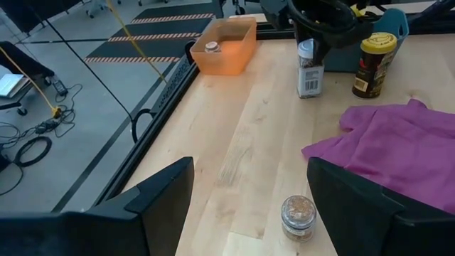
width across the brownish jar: 3.9 cm
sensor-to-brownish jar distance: 25.8 cm
